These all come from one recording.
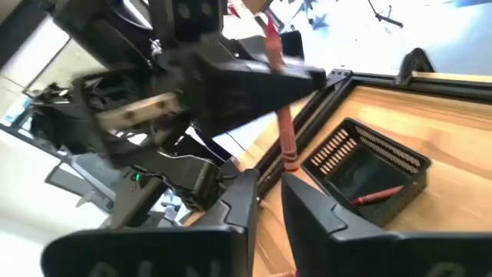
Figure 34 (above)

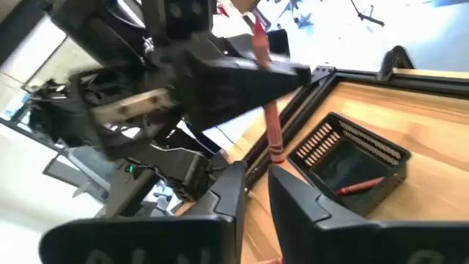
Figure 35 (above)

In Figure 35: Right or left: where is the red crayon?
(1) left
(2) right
(2) right
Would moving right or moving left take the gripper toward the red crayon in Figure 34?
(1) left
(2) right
(2) right
